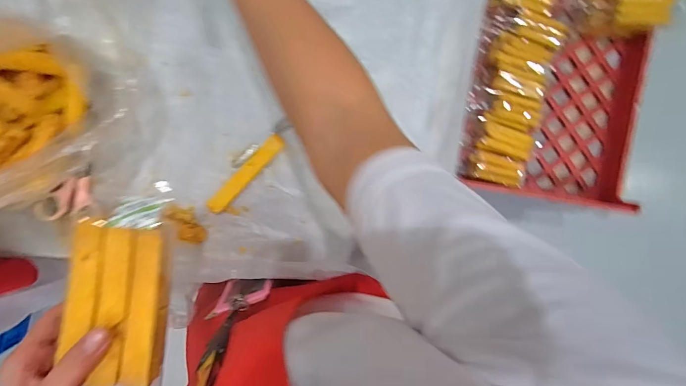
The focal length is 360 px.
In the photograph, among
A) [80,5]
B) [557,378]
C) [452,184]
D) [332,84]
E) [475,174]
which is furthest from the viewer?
[475,174]

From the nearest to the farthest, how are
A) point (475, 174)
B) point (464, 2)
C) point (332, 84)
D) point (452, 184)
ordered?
point (452, 184) < point (332, 84) < point (464, 2) < point (475, 174)

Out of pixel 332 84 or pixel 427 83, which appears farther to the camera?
pixel 427 83

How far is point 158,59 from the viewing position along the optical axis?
439 mm

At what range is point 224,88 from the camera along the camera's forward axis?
0.458 m

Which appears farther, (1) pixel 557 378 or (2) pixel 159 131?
(2) pixel 159 131

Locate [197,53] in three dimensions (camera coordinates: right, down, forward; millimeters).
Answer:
(-179, -171, 446)

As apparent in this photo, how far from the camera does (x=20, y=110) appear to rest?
0.398m

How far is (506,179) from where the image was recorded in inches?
35.59

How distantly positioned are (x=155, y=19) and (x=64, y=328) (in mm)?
352

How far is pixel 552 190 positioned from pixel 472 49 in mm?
690

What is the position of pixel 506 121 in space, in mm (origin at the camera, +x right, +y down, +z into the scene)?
(410, -179, 910)

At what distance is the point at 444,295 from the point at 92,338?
0.257 meters

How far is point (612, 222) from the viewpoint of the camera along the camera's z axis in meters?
1.043

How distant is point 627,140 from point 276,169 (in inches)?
36.12

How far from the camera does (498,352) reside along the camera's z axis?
0.139m

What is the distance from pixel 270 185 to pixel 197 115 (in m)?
0.127

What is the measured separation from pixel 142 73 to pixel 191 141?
0.096 m

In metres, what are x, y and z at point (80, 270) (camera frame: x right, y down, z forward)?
(-0.199, 0.059, 0.276)

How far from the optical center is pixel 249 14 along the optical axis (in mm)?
313

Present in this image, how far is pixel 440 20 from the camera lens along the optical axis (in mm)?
447

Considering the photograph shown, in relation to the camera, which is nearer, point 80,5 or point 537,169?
point 80,5

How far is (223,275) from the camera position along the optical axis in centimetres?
43.6
